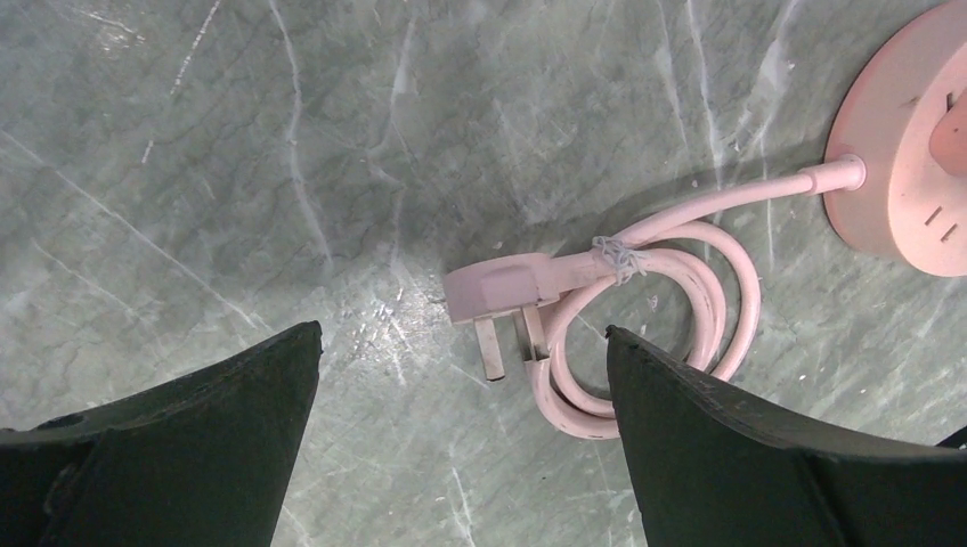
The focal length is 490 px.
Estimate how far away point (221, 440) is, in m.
0.093
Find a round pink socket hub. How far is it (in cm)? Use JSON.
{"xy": [898, 219], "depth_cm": 17.6}
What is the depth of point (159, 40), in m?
0.133
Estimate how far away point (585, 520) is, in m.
0.245
